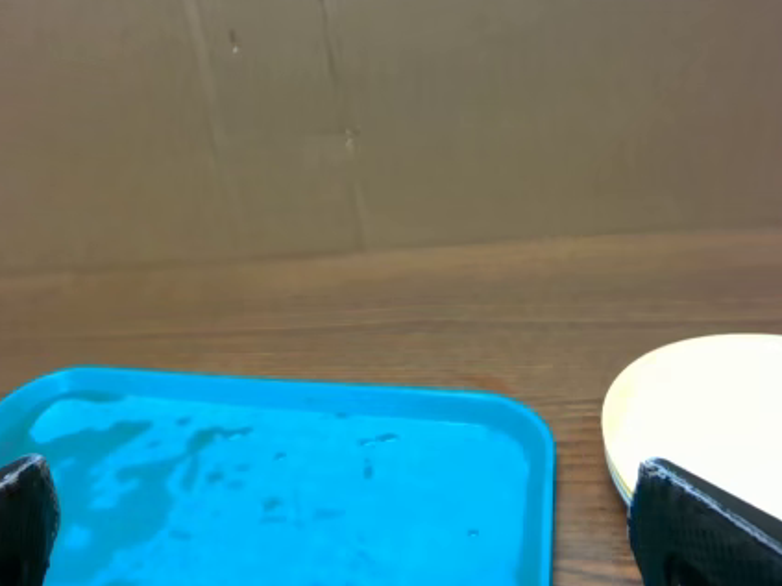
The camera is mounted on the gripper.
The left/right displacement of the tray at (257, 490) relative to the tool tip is 5.0 centimeters left.
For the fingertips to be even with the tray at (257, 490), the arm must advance 19.5 centimeters.
